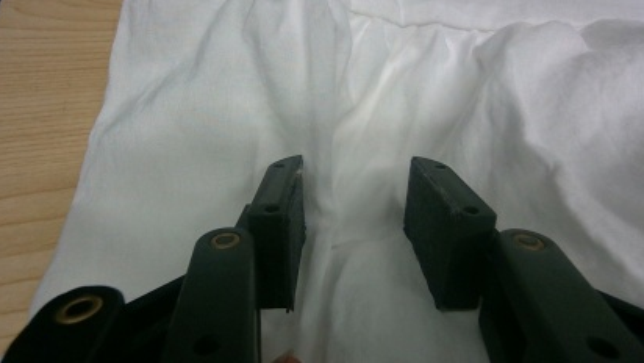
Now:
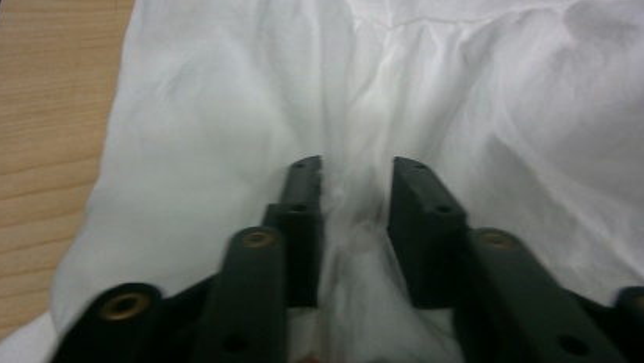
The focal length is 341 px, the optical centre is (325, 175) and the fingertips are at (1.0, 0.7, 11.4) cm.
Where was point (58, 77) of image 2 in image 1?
[48, 98]
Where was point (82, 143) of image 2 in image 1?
[68, 170]
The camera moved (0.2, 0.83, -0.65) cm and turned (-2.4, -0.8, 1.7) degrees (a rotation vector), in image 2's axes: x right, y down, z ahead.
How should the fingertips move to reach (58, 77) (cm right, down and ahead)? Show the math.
Same point in image 1: (48, 98)
Lens distortion: small
With the camera's turn undone = (48, 98) rotated by (2.4, 0.8, -1.7) degrees = (51, 92)
Disparity in y = 92 - 77 = 15 px
Pixels from centre = 92 - 175 = -83 px
Depth = (focal length × move down - pixels from centre × move ahead) / disparity = (341 × 0.83 - (-83) × (-0.65)) / 15 = (283.03 - 53.95) / 15 = 229.08 / 15 = 15.3 cm
Right of the camera ≈ -12.1 cm
Down from the camera ≈ -4.5 cm
From the fingertips = (right, down, depth) - fingertips = (-12.1, -4.5, 15.3) - (1.0, 0.7, 11.4) = (-13.1, -5.2, 3.9) cm
Would closing now pinch that exact spot? no
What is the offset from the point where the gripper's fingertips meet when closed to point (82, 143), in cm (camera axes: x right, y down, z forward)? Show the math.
Same point in image 1: (68, 170)
Lens distortion: small
With the camera's turn undone = (68, 170) rotated by (2.4, 0.8, -1.7) degrees = (75, 163)
Disparity in y = 163 - 143 = 20 px
Pixels from centre = 163 - 175 = -12 px
Depth = (focal length × move down - pixels from centre × move ahead) / disparity = (341 × 0.83 - (-12) × (-0.65)) / 20 = (283.03 - 7.8) / 20 = 275.23 / 20 = 13.8 cm
Right of the camera ≈ -10.0 cm
Down from the camera ≈ -1.3 cm
From the fingertips = (right, down, depth) - fingertips = (-10.0, -1.3, 13.8) - (1.0, 0.7, 11.4) = (-11.0, -2.0, 2.4) cm
Would closing now pinch that exact spot? no
